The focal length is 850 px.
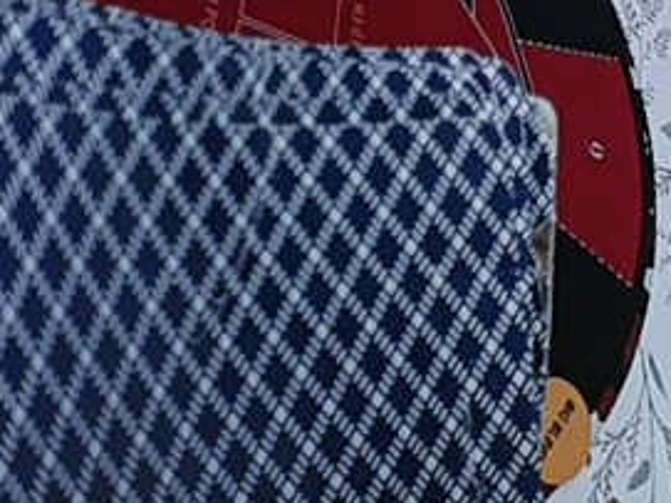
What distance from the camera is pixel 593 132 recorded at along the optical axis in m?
0.439

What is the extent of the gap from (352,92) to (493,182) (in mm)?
17

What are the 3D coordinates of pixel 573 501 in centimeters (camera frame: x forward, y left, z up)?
(36.6, -10.7, -11.6)

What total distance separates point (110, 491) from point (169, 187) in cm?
2.3

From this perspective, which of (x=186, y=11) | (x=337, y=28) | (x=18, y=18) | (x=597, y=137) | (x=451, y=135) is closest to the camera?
(x=18, y=18)

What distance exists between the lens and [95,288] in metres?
0.058

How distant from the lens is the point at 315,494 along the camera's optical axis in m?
0.066

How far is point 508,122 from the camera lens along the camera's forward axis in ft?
0.265

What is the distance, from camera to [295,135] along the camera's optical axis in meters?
0.067

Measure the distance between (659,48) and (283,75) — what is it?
19.98 inches

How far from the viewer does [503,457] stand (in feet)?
0.246

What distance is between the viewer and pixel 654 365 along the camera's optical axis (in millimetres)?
421

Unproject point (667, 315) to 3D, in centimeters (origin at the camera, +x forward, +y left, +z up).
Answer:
(43.8, -18.0, -3.9)

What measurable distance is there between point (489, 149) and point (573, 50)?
1.324 ft

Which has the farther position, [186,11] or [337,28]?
[337,28]

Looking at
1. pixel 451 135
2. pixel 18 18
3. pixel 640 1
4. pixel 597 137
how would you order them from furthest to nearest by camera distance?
1. pixel 640 1
2. pixel 597 137
3. pixel 451 135
4. pixel 18 18

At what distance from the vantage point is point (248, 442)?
6.4cm

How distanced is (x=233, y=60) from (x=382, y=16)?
325mm

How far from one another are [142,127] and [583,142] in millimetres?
403

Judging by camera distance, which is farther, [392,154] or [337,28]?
[337,28]

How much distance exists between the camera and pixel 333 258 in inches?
2.67

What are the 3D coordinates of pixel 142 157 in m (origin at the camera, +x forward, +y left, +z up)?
(0.060, 0.014, 0.007)

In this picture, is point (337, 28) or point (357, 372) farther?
point (337, 28)
